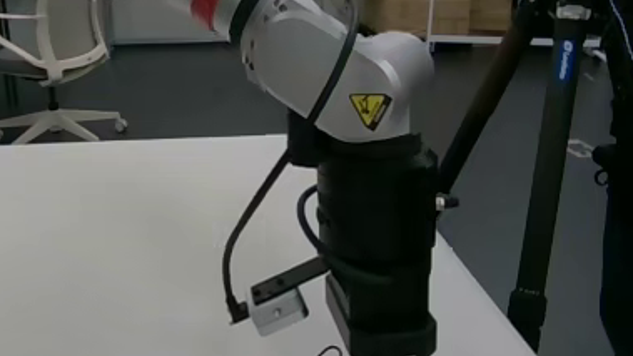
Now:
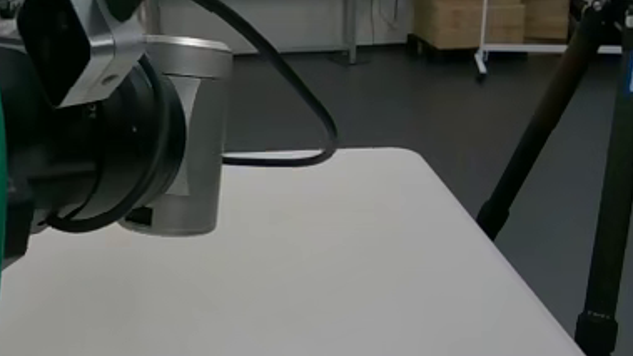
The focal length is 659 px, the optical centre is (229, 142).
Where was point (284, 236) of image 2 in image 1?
[232, 219]
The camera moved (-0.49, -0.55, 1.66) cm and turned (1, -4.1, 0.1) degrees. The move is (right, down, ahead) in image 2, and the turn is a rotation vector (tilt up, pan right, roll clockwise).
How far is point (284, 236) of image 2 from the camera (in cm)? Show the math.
Match in image 1: (232, 219)
Lens distortion: small
With the camera's turn undone = (232, 219) rotated by (-1, 4.1, -0.1) degrees = (279, 231)
Parallax in x = 279 - 284 = -5 px, too small to triangulate
Depth by eye: about 91.0 cm
